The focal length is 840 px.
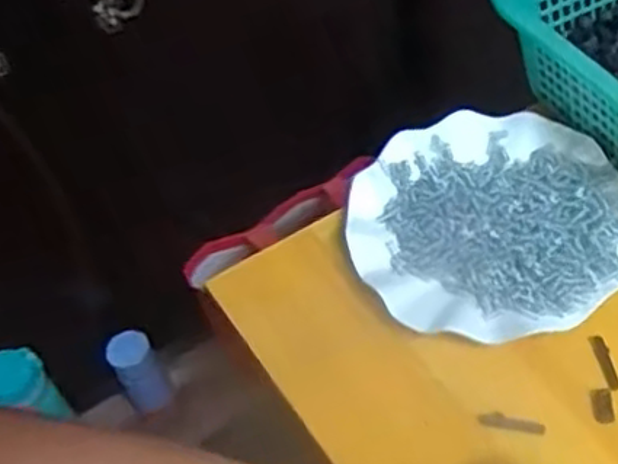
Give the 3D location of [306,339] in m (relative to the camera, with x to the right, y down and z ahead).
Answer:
(0.001, 0.064, 0.515)

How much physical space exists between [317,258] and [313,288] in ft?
0.07

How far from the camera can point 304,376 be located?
0.50 meters

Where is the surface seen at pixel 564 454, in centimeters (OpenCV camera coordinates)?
(14.0, 12.3, 44.3)

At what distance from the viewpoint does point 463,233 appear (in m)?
0.53

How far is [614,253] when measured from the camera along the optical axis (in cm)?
49.0

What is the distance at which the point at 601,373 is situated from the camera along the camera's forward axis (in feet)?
1.53

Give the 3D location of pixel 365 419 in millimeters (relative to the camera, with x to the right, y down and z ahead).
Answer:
(34, 105, 478)

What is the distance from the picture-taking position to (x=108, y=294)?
1.06 m

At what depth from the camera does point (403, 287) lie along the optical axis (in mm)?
508

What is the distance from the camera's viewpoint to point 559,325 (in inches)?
18.66

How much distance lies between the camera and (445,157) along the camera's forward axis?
1.877 feet

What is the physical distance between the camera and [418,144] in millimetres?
574

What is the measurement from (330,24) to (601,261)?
0.47 meters
